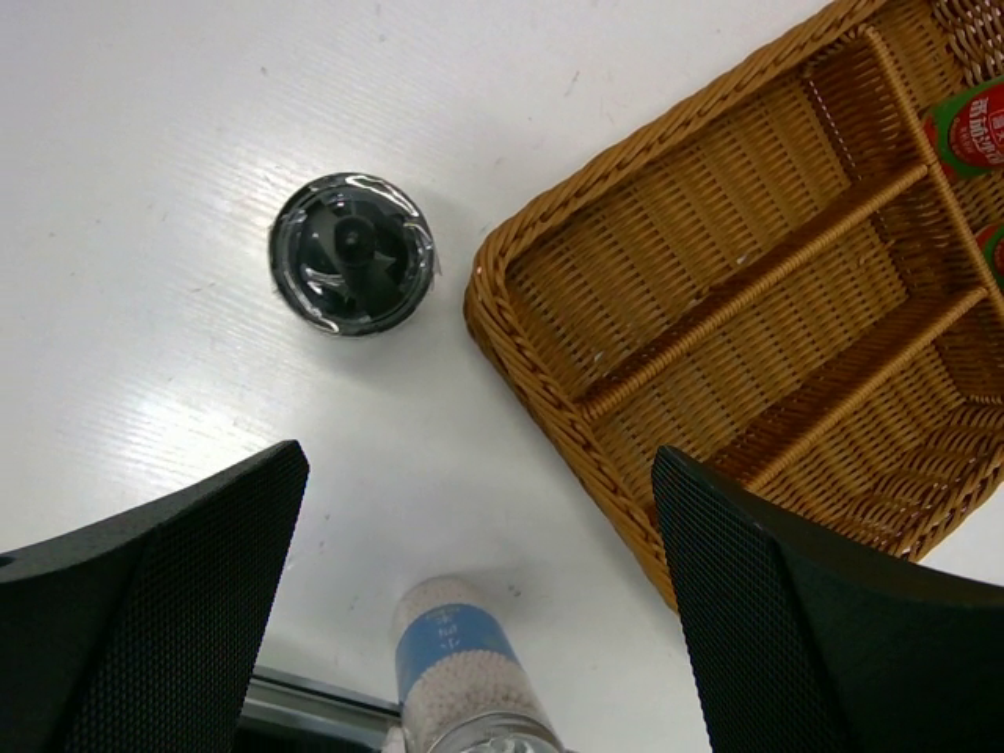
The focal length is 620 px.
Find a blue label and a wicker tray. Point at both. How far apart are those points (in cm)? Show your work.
Blue label: pixel (455, 628), depth ≈ 28.9 cm
Wicker tray: pixel (758, 291), depth ≈ 31.9 cm
Offset in the image plane ≈ 22.6 cm
Depth offset = 31.9 - 28.9 = 3.0 cm
Distance = √(offset in the image plane² + depth offset²) = √(22.6² + 3.0²) = 22.8 cm
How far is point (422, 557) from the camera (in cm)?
34.8
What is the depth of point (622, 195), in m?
0.353
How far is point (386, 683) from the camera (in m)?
0.349
